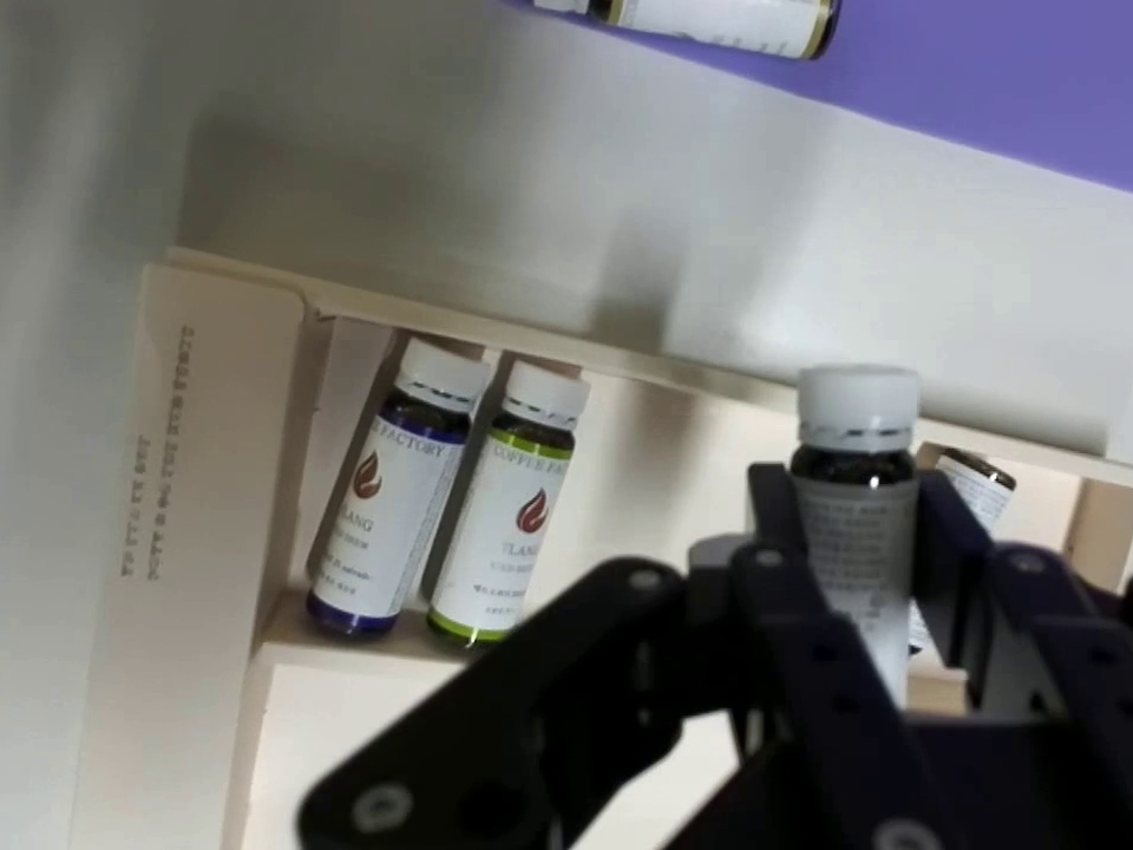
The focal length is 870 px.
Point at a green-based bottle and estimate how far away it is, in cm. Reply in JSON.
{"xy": [506, 518], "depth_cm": 22.6}
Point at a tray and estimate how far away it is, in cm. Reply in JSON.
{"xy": [184, 471], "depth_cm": 20.3}
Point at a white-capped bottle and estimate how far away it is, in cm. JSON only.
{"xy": [858, 531], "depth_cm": 15.3}
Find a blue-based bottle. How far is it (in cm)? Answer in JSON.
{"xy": [391, 509], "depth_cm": 22.0}
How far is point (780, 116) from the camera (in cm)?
25.0
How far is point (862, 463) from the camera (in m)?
0.156
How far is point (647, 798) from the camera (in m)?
0.276
